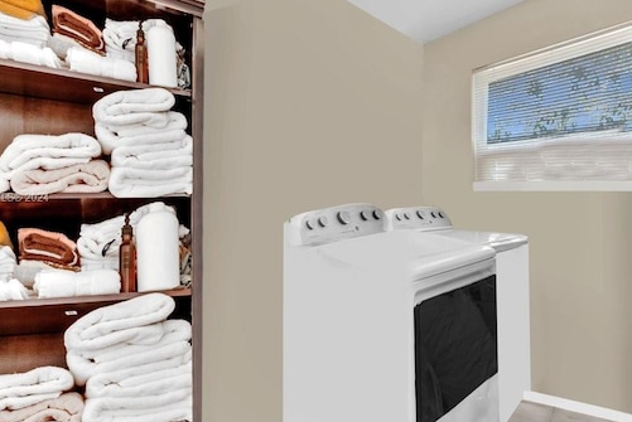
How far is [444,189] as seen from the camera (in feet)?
7.47

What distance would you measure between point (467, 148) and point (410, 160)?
0.29 metres

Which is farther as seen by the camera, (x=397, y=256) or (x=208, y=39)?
(x=208, y=39)

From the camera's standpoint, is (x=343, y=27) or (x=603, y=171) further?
(x=343, y=27)

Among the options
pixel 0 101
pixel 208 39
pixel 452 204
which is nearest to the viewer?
pixel 0 101

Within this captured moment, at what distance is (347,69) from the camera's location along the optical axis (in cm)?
208

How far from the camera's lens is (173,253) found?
137cm

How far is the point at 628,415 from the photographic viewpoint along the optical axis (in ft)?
5.63

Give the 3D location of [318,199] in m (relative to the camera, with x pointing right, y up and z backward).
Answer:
(0.01, 0.05, -1.99)

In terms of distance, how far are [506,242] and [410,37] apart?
1.18m

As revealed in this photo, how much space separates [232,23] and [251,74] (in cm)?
20

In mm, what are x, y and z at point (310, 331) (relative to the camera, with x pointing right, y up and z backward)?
(-20, -421, -1531)

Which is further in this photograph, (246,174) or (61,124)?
(246,174)

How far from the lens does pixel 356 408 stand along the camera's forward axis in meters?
1.34

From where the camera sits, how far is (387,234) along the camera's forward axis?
1.61m

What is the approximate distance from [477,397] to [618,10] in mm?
1515

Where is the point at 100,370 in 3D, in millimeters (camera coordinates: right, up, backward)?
(-638, -473, -1268)

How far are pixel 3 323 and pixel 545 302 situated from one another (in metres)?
2.04

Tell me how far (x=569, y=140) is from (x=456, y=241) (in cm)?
70

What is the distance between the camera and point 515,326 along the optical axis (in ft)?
6.28

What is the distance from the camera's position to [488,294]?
5.26 feet

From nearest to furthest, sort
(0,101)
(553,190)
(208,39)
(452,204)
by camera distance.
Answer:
1. (0,101)
2. (208,39)
3. (553,190)
4. (452,204)

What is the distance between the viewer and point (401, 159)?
7.60 feet
